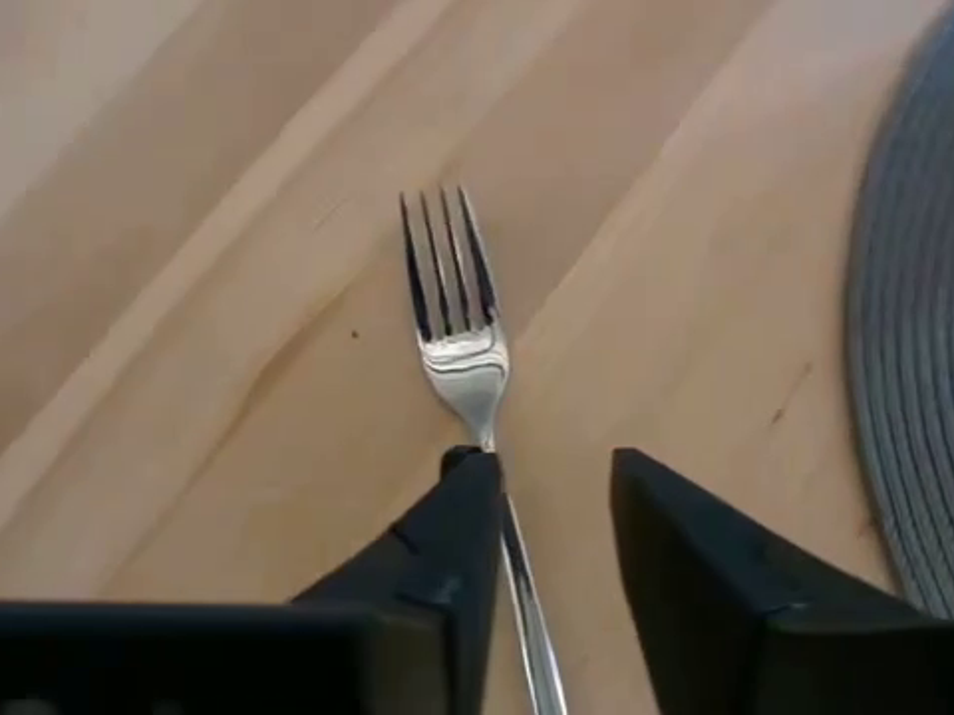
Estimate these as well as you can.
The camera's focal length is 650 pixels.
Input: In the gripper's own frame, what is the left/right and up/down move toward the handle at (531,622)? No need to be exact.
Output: right by 1 centimeter, then down by 8 centimeters
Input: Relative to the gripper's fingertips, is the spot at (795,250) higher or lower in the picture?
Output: higher
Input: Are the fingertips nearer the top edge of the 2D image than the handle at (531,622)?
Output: yes
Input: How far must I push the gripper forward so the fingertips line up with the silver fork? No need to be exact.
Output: 9 centimeters
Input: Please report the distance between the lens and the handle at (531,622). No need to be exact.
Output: 18 centimeters
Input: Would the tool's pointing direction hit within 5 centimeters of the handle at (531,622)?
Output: no
